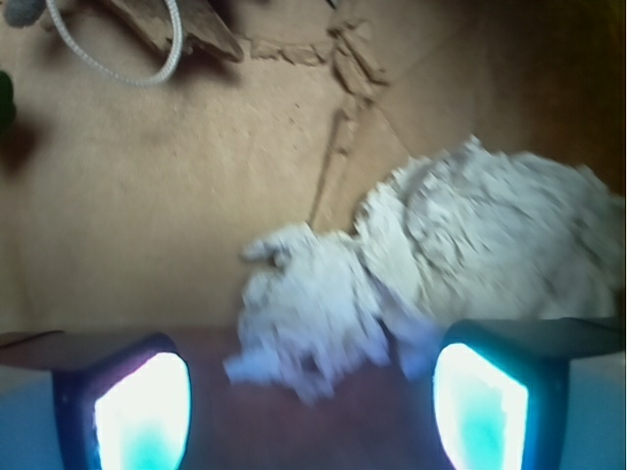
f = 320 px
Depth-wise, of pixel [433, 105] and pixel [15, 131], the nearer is pixel [15, 131].
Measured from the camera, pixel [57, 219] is 8.7 centimeters away.
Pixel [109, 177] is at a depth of 9.0 centimeters.
